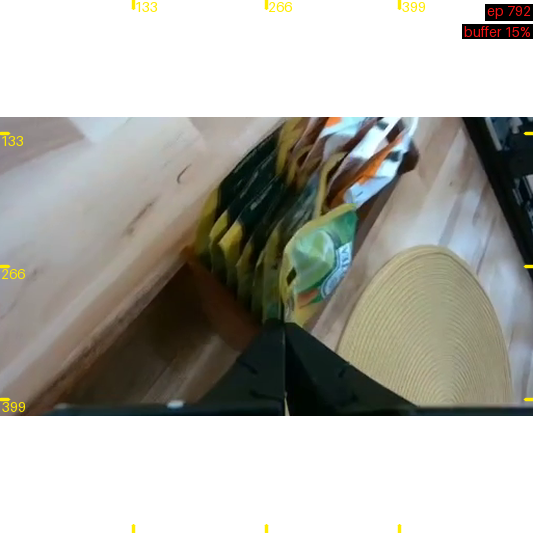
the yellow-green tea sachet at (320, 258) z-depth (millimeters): 127
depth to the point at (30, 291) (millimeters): 135
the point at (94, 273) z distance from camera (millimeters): 151
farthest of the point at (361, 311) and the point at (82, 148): point at (361, 311)
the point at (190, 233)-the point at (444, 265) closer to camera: point at (190, 233)
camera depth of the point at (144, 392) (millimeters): 156
